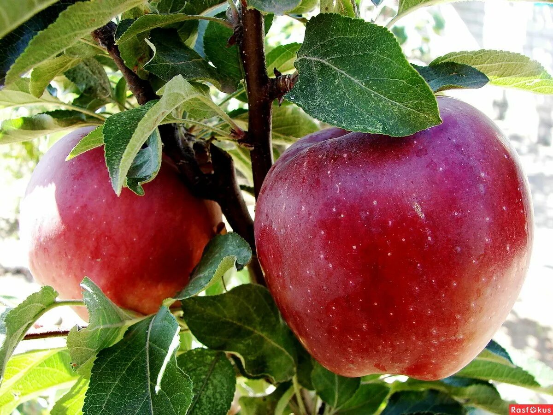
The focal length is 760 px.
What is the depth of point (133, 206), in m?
0.279
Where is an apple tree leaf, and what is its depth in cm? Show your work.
Pixel: (360, 78)
Edges: (303, 43), (437, 124)
Size in the image = √((437 - 303)² + (124 - 43)²) = 157 px
Real size ≈ 4.7 cm
Distance = focal length · real size / size in the image = 760 · 4.7 / 157 = 22.8 cm
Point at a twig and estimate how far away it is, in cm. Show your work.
Pixel: (187, 157)
Edges: (99, 28), (262, 283)
Size in the image = √((262 - 99)² + (283 - 28)²) = 303 px
Real size ≈ 11.8 cm
Distance = focal length · real size / size in the image = 760 · 11.8 / 303 = 29.6 cm
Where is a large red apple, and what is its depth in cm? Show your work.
Pixel: (396, 243)
Edges: (274, 298), (527, 185)
Size in the image = √((527 - 274)² + (298 - 185)²) = 277 px
Real size ≈ 8.6 cm
Distance = focal length · real size / size in the image = 760 · 8.6 / 277 = 23.6 cm
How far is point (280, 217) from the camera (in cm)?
24.5
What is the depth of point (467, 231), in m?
0.229
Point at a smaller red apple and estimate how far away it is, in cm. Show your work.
Pixel: (111, 229)
Edges: (21, 202), (201, 255)
Size in the image = √((201 - 21)² + (255 - 202)²) = 188 px
Real size ≈ 6.9 cm
Distance = focal length · real size / size in the image = 760 · 6.9 / 188 = 27.9 cm
